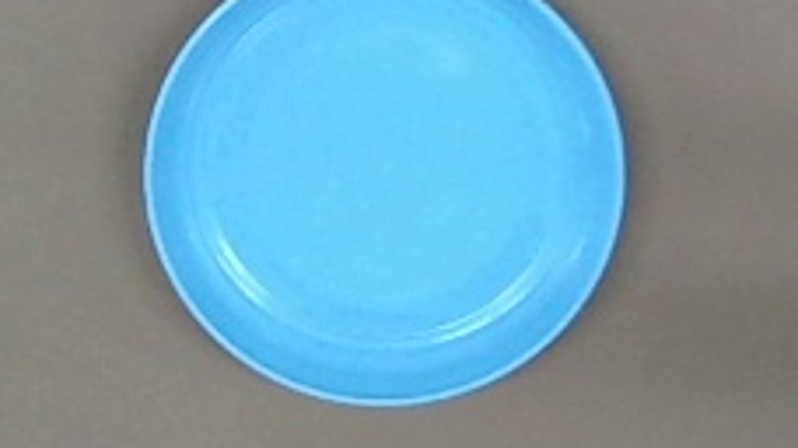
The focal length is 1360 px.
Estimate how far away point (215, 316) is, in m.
0.573
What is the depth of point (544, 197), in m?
0.576
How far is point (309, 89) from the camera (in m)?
0.570
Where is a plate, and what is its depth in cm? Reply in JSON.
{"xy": [386, 138], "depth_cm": 57.4}
